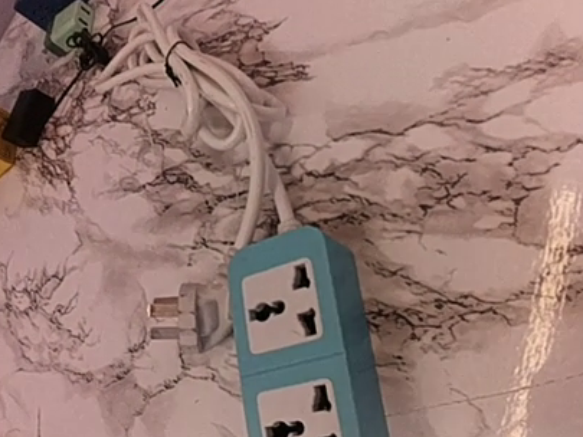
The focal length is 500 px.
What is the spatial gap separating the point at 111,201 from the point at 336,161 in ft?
0.54

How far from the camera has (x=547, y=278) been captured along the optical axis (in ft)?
0.58

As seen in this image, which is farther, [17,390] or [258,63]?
[17,390]

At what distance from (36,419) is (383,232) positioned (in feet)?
0.90

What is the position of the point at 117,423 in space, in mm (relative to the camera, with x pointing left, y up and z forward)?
(104, -117, 263)

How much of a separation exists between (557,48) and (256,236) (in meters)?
0.18

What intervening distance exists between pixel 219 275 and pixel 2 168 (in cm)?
30.3

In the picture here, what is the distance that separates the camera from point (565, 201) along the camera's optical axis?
0.605ft

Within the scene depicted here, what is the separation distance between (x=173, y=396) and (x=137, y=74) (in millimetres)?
209

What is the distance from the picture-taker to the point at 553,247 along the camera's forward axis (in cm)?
18.1

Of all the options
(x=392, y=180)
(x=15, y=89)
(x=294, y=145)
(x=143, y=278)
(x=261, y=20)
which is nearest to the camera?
(x=392, y=180)

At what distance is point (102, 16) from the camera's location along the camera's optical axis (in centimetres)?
43.5

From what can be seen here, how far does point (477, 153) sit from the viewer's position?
0.691 feet

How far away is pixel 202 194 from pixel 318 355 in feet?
0.44

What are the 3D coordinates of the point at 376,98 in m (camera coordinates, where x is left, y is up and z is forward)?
(-0.043, 0.062, 0.247)

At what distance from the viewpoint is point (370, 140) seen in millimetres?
240

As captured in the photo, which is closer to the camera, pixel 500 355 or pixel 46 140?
pixel 500 355

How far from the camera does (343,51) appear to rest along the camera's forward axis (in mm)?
269

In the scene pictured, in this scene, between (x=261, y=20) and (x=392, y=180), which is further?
(x=261, y=20)

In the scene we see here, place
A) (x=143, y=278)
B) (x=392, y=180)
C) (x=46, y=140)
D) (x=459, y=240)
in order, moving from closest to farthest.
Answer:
(x=459, y=240), (x=392, y=180), (x=143, y=278), (x=46, y=140)

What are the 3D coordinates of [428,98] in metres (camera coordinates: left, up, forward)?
(-0.066, 0.059, 0.232)

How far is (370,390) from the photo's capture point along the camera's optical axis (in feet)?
0.62

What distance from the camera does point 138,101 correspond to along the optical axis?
34.9cm
